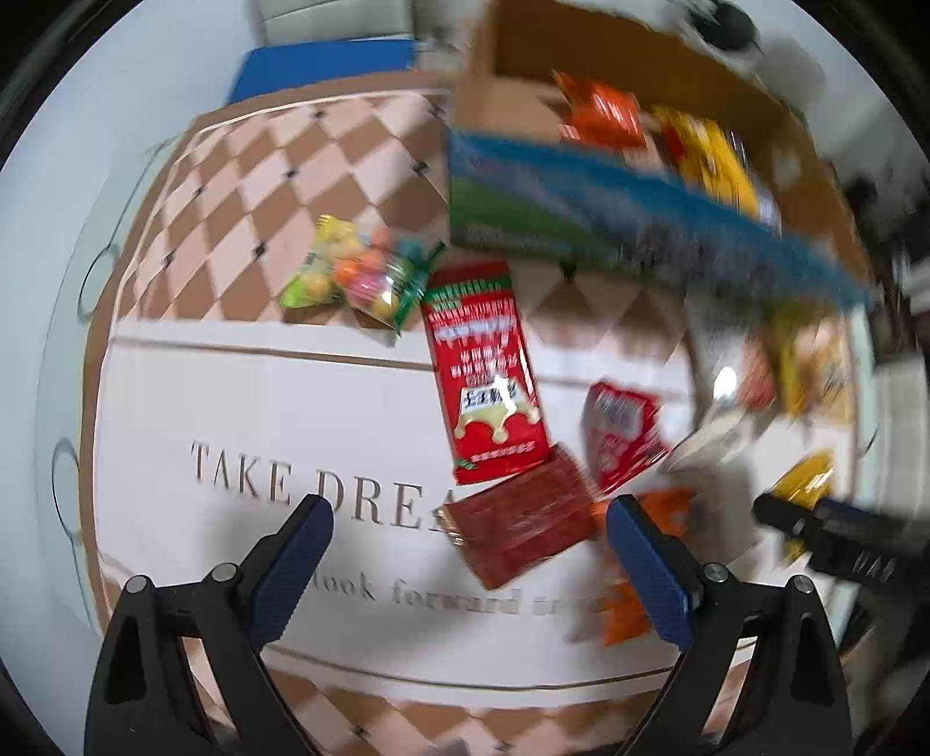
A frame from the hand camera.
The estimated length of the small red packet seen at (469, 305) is 14 centimetres.
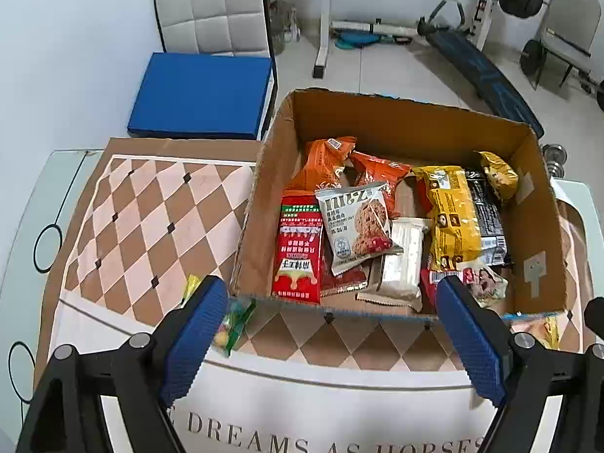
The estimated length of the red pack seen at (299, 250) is 13 centimetres.
